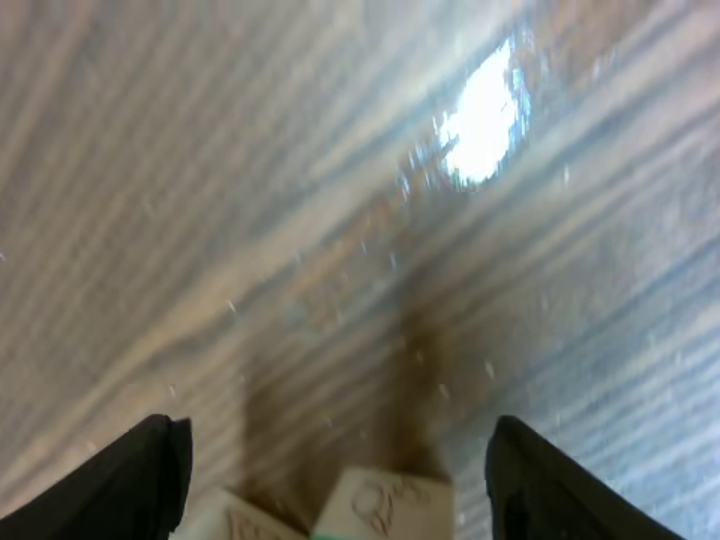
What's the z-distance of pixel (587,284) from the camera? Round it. 12 centimeters
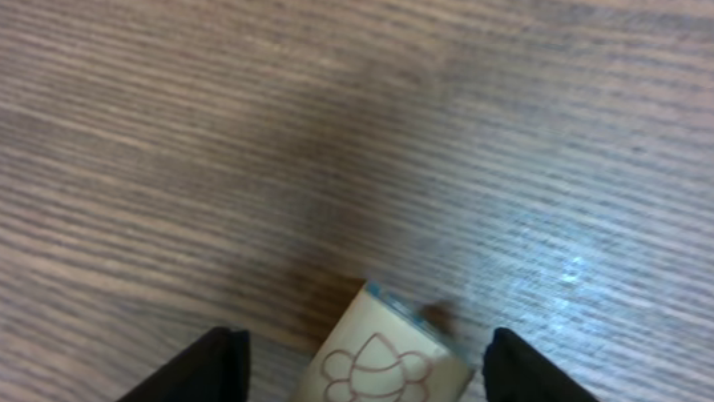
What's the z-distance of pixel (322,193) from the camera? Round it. 13 centimeters
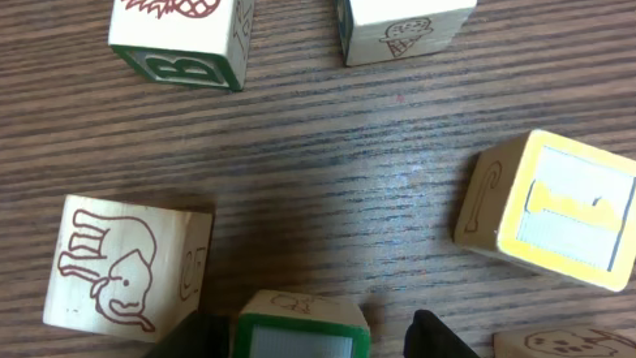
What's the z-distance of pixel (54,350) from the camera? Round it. 12 centimeters
